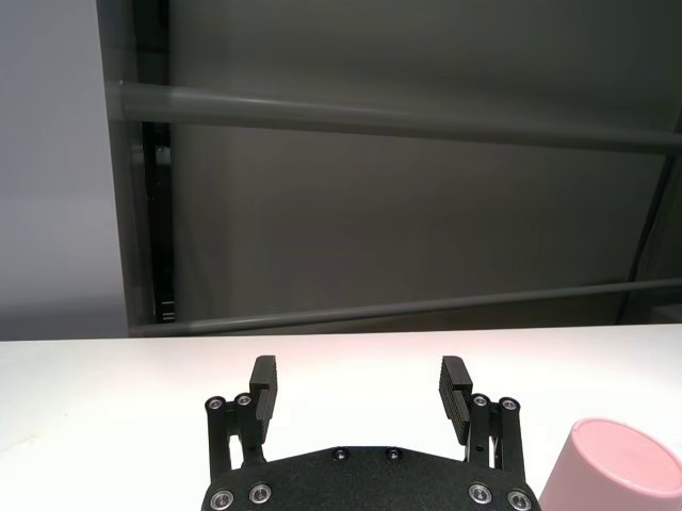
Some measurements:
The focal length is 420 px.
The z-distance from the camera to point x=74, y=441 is 300 millimetres.
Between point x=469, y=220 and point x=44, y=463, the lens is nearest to point x=44, y=463.
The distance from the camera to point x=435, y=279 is 1053 millimetres.
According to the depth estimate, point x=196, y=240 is 846 millimetres from the camera.
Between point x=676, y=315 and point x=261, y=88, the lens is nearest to point x=261, y=88.
